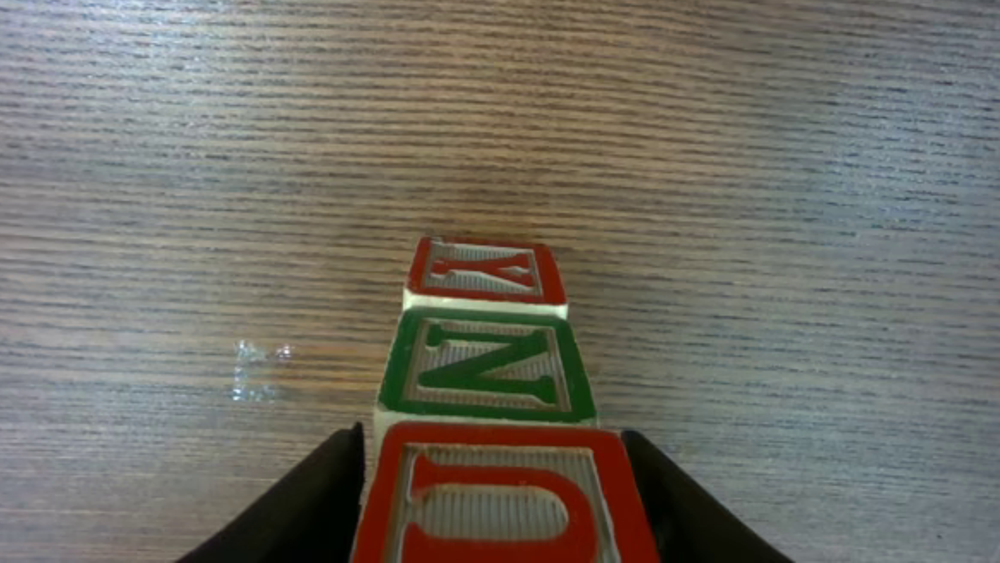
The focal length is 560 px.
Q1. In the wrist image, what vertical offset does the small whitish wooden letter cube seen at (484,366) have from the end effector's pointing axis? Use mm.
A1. 21mm up

